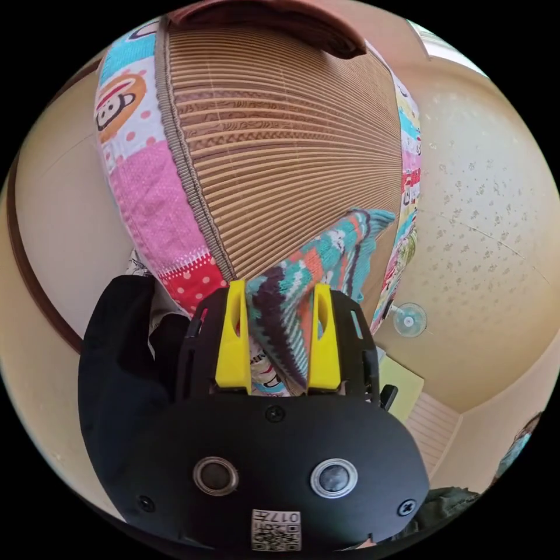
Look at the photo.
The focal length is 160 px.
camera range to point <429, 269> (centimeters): 96.0
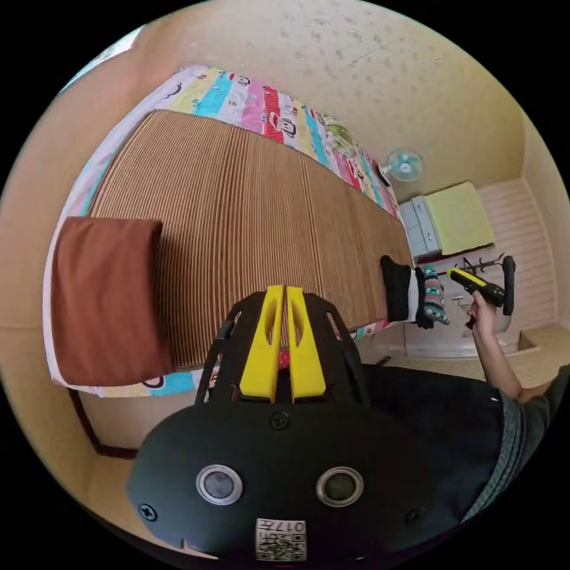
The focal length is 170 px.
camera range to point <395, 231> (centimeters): 105.3
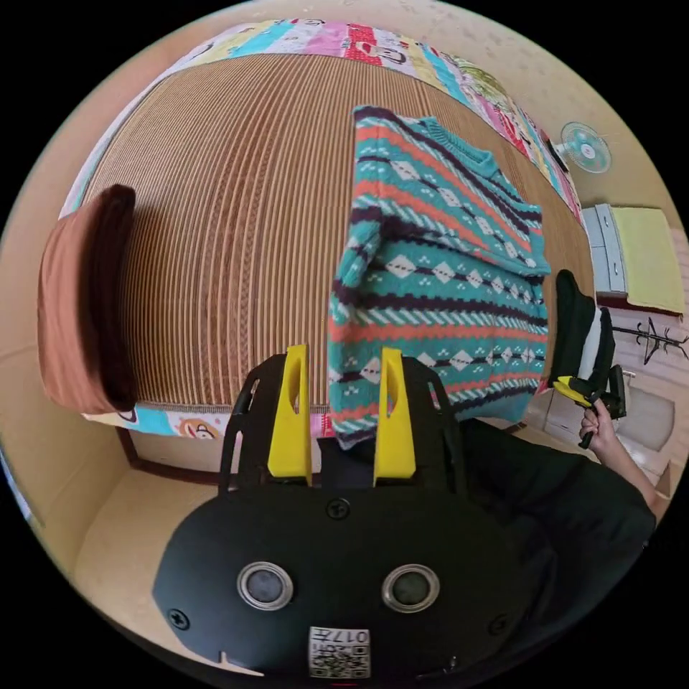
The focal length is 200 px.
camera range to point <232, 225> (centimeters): 18.8
